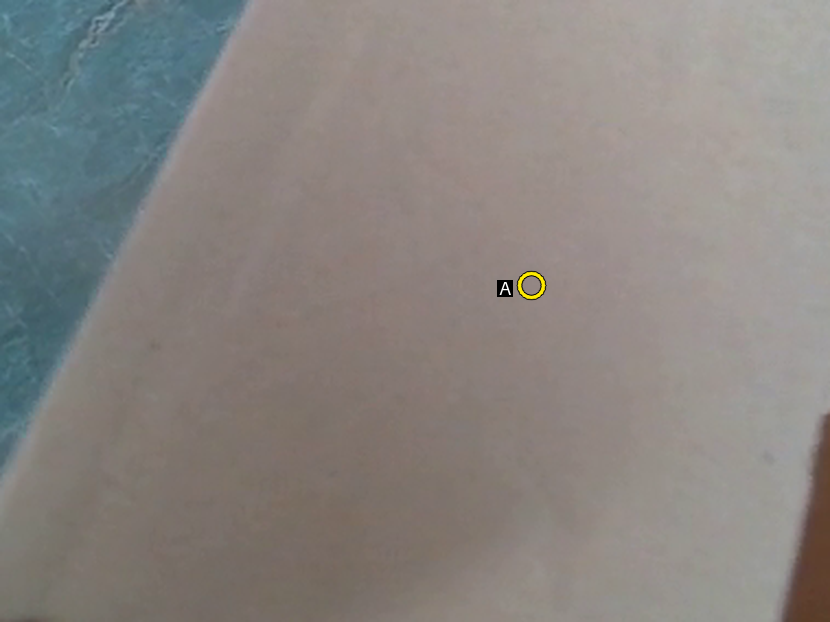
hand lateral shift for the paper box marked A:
right: 9 mm
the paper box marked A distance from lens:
49 mm
